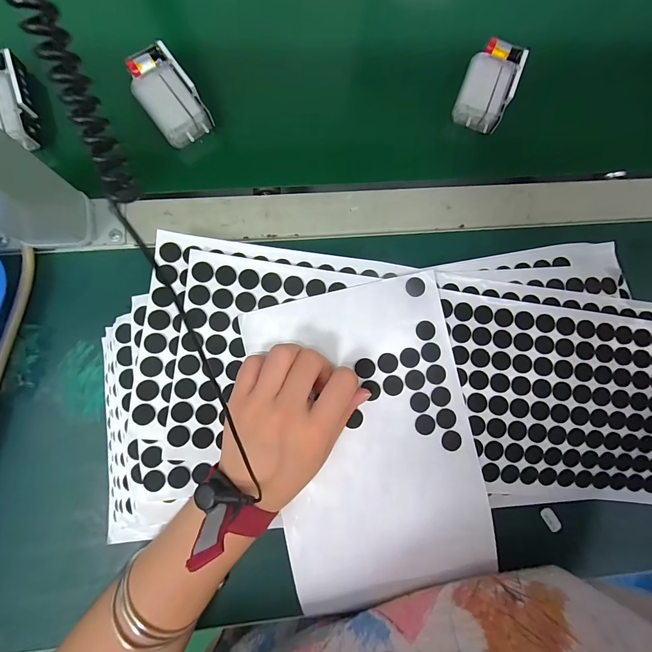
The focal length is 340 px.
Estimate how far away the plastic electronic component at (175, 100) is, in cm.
28.0
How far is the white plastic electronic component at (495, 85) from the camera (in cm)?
30.1
